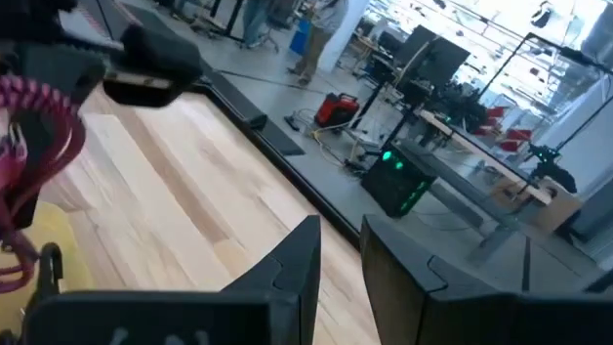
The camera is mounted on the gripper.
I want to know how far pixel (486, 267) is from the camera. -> It's roughly 281.2cm from the lens.
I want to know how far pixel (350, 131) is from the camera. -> It's roughly 434.1cm from the lens.
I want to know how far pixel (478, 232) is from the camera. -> It's roughly 331.4cm from the lens.
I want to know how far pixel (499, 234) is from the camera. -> It's roughly 324.6cm from the lens.
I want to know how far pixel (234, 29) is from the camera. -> It's roughly 500.0cm from the lens.
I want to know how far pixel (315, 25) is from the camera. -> It's roughly 474.0cm from the lens.
